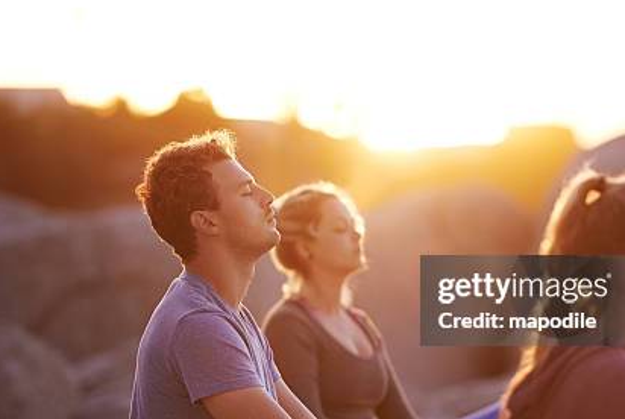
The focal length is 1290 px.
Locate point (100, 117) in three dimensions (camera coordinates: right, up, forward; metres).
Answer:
(-3.42, 1.48, 20.85)

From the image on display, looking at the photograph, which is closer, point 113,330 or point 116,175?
point 113,330

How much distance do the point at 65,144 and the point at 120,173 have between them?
1011 mm

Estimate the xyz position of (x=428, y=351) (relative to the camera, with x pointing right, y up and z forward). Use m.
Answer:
(1.03, -1.26, 11.48)

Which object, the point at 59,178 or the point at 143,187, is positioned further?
the point at 59,178

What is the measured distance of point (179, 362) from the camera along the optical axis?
259 centimetres

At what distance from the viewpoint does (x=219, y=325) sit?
2.60 meters

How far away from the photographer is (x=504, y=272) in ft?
34.1

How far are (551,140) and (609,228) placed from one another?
44.3 feet

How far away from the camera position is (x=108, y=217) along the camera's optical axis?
11522 millimetres

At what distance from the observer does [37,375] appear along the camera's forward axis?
811 cm

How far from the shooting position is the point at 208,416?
8.63 ft

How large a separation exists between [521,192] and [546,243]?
13.2m

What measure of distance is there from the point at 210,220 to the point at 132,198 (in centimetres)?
1679

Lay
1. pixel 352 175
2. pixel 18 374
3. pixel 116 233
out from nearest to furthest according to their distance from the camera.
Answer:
pixel 18 374 < pixel 116 233 < pixel 352 175

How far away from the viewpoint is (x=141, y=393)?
107 inches

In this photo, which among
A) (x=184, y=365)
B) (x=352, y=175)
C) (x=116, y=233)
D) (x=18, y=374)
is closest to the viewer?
(x=184, y=365)

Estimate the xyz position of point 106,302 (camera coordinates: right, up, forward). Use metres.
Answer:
(-1.80, -0.82, 11.32)

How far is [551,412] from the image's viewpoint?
2574 millimetres

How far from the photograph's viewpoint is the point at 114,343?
1137cm

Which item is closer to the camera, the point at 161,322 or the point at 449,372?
the point at 161,322

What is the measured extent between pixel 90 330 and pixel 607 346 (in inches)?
362

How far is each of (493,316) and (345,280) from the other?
5.84m
